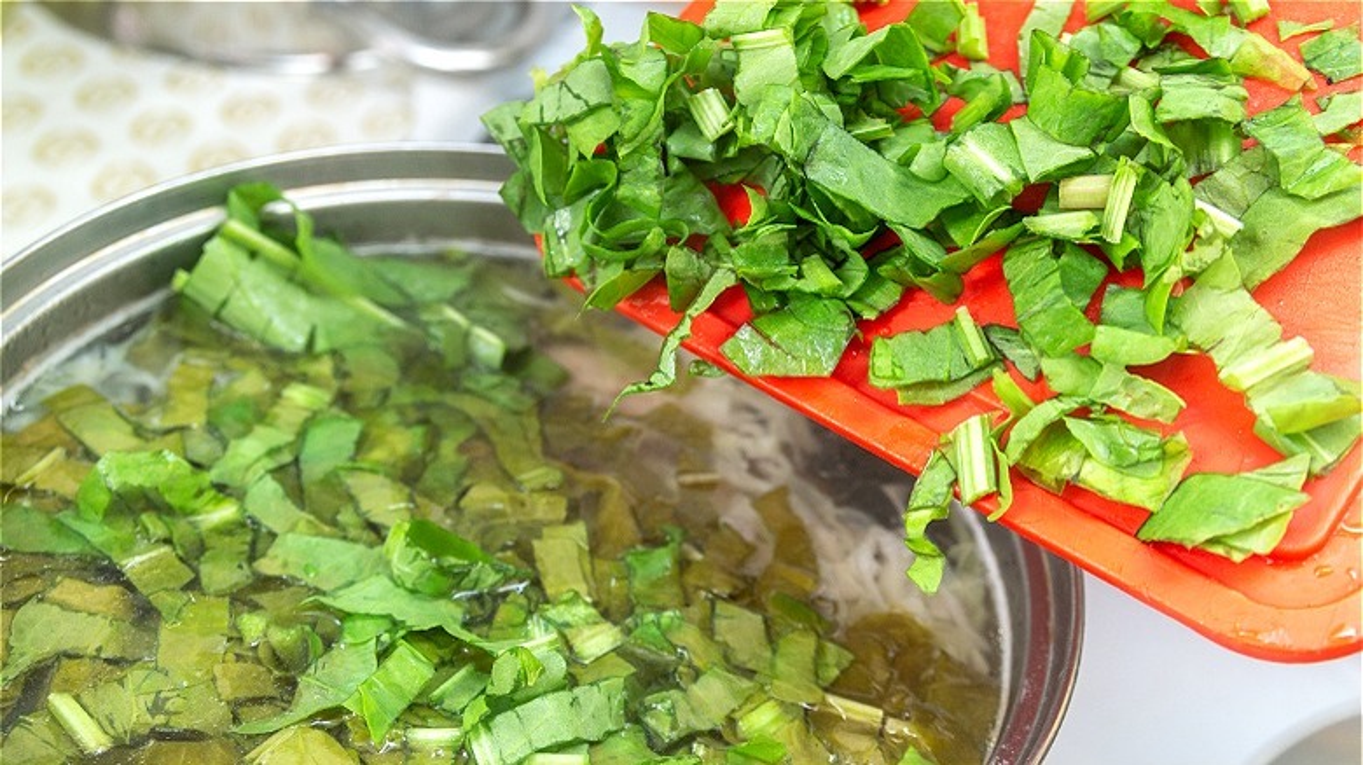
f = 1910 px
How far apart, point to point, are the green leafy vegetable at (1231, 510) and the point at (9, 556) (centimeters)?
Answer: That's roughly 35.4 centimeters.
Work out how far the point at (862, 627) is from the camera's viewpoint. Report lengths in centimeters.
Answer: I'd say 59.1 centimeters.
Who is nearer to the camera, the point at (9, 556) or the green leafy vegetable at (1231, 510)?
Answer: Going with the green leafy vegetable at (1231, 510).
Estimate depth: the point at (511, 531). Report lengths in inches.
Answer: Depth: 23.7 inches.
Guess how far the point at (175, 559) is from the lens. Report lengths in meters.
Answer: 0.575 meters or so.
